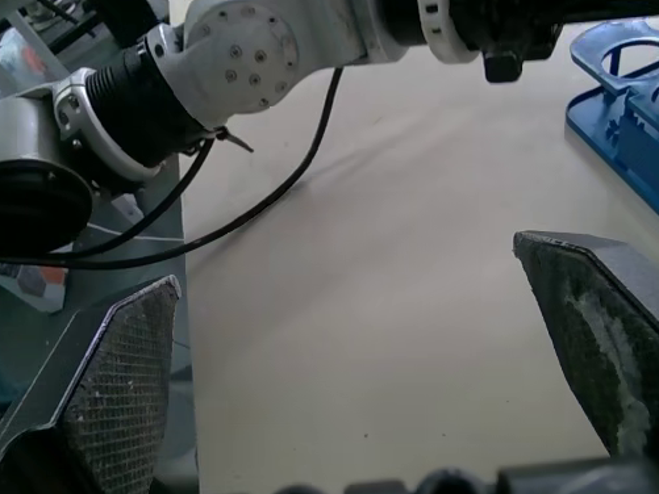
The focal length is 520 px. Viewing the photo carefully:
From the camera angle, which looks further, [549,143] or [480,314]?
[549,143]

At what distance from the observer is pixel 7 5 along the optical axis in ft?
3.336

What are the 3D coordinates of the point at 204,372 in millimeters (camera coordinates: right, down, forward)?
(-60, 61, 247)

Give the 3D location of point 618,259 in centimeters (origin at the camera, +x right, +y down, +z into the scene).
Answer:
(4.1, 0.2, 7.6)

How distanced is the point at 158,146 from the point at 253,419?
0.147 meters

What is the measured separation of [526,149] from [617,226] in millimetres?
68

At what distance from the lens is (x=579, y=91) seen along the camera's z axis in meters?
0.305

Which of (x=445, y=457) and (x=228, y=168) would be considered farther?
(x=228, y=168)

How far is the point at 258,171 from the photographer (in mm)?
337

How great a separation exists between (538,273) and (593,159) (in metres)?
0.205

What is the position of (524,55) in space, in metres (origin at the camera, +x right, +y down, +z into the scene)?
(0.077, -0.076, 0.209)

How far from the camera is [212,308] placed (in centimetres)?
27.1

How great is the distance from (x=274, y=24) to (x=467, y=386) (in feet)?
0.576

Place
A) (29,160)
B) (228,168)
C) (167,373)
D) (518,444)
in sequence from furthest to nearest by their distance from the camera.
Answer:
(228,168) → (29,160) → (518,444) → (167,373)

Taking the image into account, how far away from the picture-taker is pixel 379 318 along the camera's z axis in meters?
0.242

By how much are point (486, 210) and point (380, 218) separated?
5.4cm

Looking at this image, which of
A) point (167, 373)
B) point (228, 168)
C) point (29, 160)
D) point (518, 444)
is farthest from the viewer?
point (228, 168)

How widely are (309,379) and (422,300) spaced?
0.208ft

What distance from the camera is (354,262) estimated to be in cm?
26.7

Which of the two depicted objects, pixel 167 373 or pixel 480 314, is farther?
pixel 480 314

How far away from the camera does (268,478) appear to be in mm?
207

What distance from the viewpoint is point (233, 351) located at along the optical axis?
25.1 centimetres

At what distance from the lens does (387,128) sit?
1.082ft
